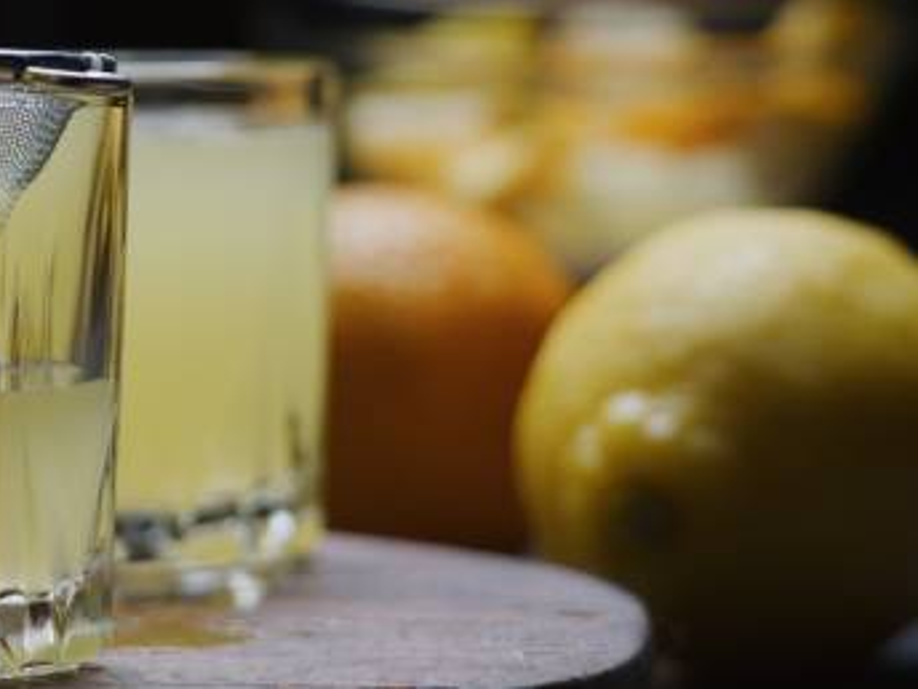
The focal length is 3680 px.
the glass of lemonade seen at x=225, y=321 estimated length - 9.3cm.
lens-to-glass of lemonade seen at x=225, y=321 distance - 63.5cm.
